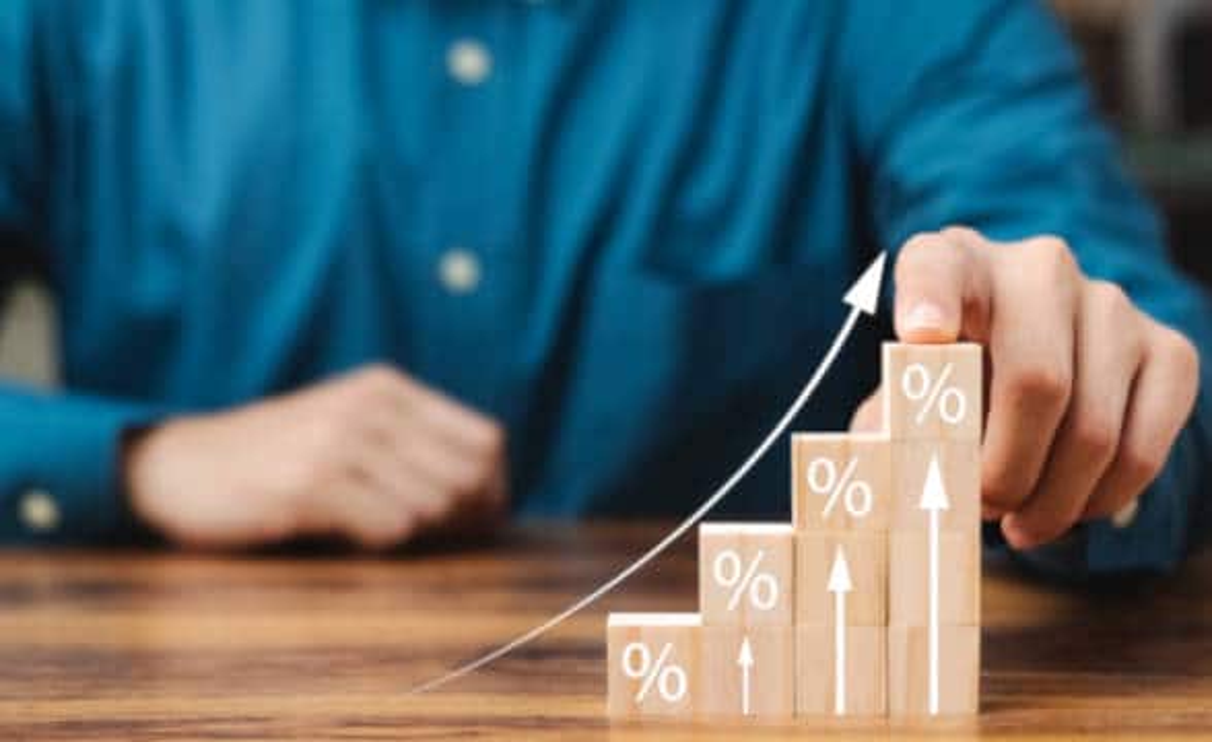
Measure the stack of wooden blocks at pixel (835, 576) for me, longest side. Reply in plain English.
About 4.7 inches, I think.
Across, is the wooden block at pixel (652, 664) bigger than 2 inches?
No.
